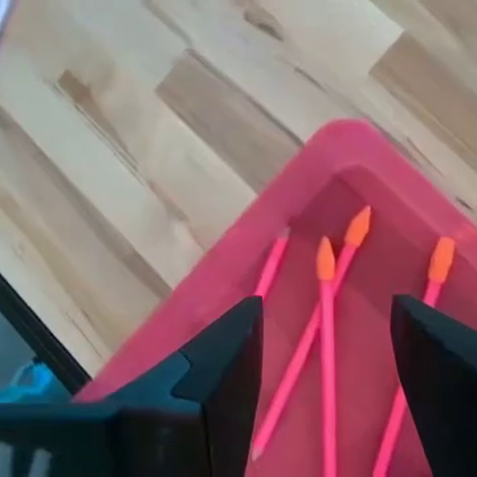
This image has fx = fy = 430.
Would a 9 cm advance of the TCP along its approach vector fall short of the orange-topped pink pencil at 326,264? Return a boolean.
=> True
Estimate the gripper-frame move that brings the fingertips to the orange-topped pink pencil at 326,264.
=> Right: 1.0 cm; down: 5.1 cm; forward: 14.5 cm
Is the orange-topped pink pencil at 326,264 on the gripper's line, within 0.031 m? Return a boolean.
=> False
